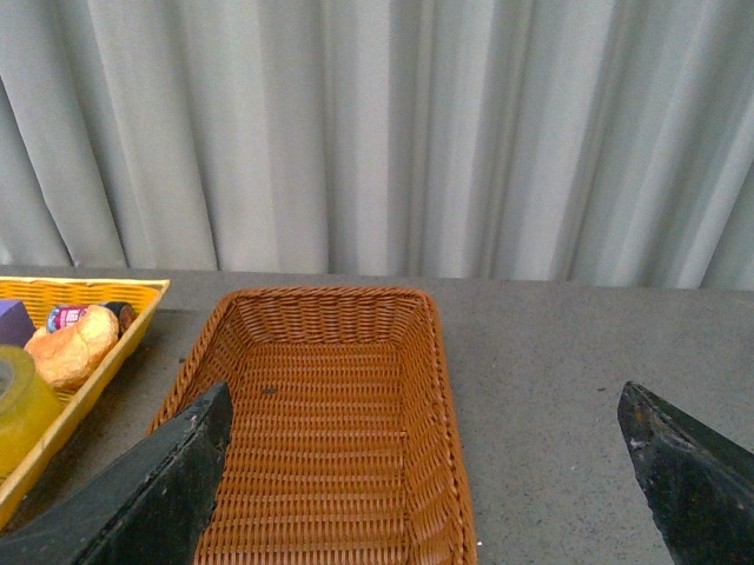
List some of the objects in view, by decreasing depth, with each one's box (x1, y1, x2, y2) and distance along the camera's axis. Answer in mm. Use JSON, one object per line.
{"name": "white curtain", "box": [0, 0, 754, 288], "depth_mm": 615}
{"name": "yellow bin", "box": [0, 277, 170, 529], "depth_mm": 575}
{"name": "purple can", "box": [46, 301, 137, 335], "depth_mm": 526}
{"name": "purple box", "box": [0, 300, 35, 347], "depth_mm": 515}
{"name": "bread roll", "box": [25, 305, 119, 390], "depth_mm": 472}
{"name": "brown woven basket", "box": [151, 287, 477, 565], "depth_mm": 420}
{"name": "yellow tape roll", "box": [0, 345, 62, 477], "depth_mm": 391}

